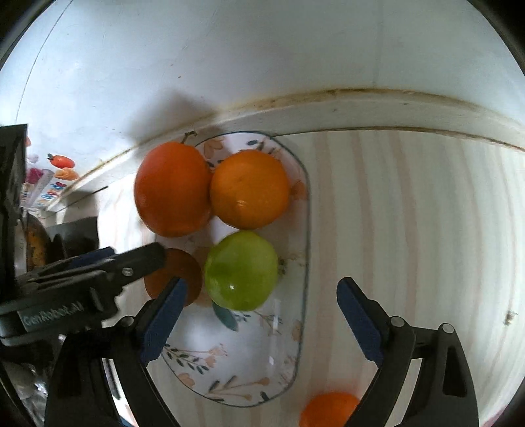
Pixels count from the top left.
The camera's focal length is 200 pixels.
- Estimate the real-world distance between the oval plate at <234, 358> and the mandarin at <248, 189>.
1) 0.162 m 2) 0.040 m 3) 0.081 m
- 1
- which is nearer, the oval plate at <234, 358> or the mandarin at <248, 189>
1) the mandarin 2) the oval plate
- 1
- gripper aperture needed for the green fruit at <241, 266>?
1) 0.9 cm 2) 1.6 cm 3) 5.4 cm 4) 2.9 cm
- 3
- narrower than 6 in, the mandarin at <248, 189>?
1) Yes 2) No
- 1
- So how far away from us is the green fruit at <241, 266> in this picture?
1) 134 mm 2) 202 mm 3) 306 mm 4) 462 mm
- 1
